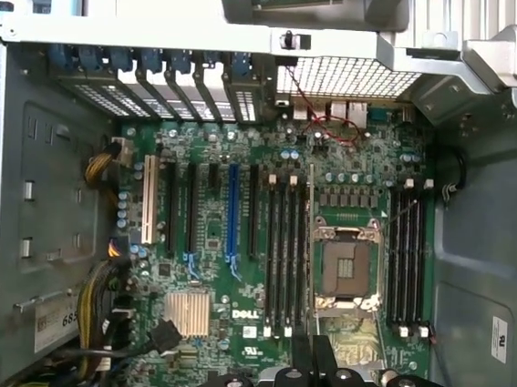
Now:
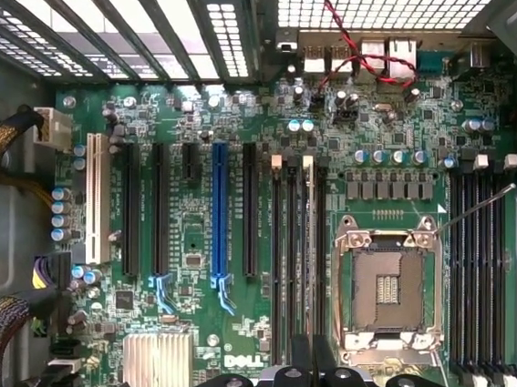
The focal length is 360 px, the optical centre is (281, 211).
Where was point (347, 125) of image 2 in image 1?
[322, 154]
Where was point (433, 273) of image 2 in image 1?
[377, 258]
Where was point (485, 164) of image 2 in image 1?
[411, 185]
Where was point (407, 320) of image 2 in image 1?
[358, 289]
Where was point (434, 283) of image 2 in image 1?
[377, 265]
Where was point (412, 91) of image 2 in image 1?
[365, 134]
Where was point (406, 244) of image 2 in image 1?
[359, 237]
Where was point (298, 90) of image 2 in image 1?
[289, 131]
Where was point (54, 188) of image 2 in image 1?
[119, 191]
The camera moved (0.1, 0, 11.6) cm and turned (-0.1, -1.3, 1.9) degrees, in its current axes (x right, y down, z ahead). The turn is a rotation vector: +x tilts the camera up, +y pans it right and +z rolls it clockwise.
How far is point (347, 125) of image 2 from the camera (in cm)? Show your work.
Match in image 1: (322, 154)
Lens distortion: small
Without the rotation = (322, 154) rotated by (0.1, 1.3, -1.9) degrees = (328, 152)
Disparity in y = 152 − 125 = 27 px
Pixels from centre = 152 − 211 = -59 px
Depth = (focal length × move down − pixels from centre × move ahead) / disparity = (360 × 0 − (-59) × 11.6) / 27 = (0 − (-684.4)) / 27 = 684.4 / 27 = 25.3 cm
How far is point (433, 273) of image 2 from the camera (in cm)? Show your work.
Match in image 1: (377, 258)
Lens distortion: small
Without the rotation = (377, 258) rotated by (0.1, 1.3, -1.9) degrees = (387, 254)
Disparity in x = 387 − 433 = -46 px
Pixels from centre = 387 − 281 = 106 px
Depth = (focal length × move right − pixels from centre × move ahead) / disparity = (360 × 0.1 − 106 × 11.6) / (-46) = (36 − 1229.6) / (-46) = -1193.6 / (-46) = 25.9 cm
